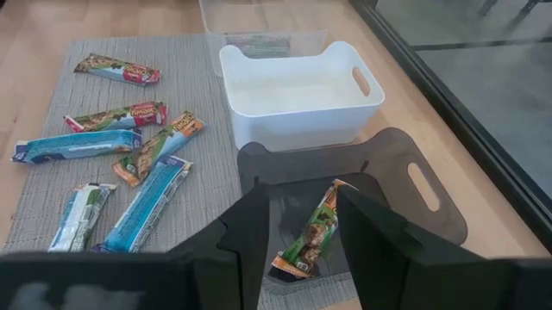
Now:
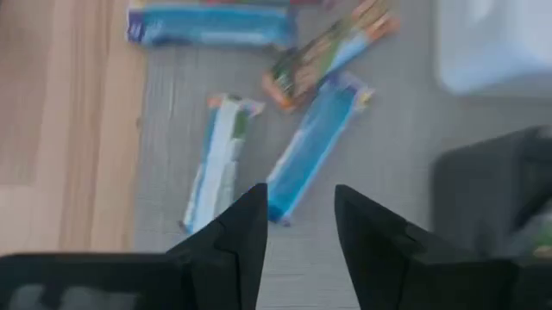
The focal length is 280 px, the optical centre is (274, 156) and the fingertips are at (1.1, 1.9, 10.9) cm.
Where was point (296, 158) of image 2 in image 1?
[135, 207]
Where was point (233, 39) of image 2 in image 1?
[92, 147]
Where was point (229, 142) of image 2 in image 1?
[85, 208]
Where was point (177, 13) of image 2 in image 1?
[52, 140]
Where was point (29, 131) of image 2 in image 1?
out of view
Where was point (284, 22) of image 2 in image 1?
[129, 134]
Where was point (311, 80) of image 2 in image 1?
[149, 162]
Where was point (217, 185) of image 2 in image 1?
[71, 237]
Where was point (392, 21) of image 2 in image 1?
[196, 123]
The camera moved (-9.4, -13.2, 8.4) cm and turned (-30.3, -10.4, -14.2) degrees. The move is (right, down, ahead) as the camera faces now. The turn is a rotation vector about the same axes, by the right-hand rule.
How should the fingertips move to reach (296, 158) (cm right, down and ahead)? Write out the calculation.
Match in image 1: (135, 207)
Lens distortion: small
Without the rotation = (135, 207) rotated by (30.3, 10.4, 14.2) degrees = (197, 26)
Parallax in y = 26 - 158 = -132 px
Pixels from centre = 26 - 156 = -130 px
Depth = (focal length * move down - pixels from centre * move ahead) / parallax = (280 * (-13.2) - (-130) * 8.4) / (-132) = (-3696 - (-1092)) / (-132) = -2604 / (-132) = 19.7 cm
Right of the camera = (x - centre x) * depth / focal length = (296 - 274) * 19.7 / 280 = 1.5 cm
Down from the camera = (y - centre y) * depth / focal length = (158 - 156) * 19.7 / 280 = 0.1 cm
Offset = (right, down, depth) - fingertips = (1.5, 0.1, 19.7) - (1.1, 1.9, 10.9) = (0.4, -1.8, 8.8) cm
Between the fingers? no
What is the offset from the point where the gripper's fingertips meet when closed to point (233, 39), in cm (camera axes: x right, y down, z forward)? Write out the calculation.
Match in image 1: (92, 147)
Lens distortion: small
Without the rotation = (92, 147) rotated by (30.3, 10.4, 14.2) degrees = (156, -56)
Parallax in y = -56 - 39 = -95 px
Pixels from centre = -56 - 156 = -212 px
Depth = (focal length * move down - pixels from centre * move ahead) / parallax = (280 * (-13.2) - (-212) * 8.4) / (-95) = (-3696 - (-1780.8)) / (-95) = -1915.2 / (-95) = 20.2 cm
Right of the camera = (x - centre x) * depth / focal length = (233 - 274) * 20.2 / 280 = -3.0 cm
Down from the camera = (y - centre y) * depth / focal length = (39 - 156) * 20.2 / 280 = -8.4 cm
Offset = (right, down, depth) - fingertips = (-3.0, -8.4, 20.2) - (1.1, 1.9, 10.9) = (-4.1, -10.3, 9.3) cm
Between the fingers? no
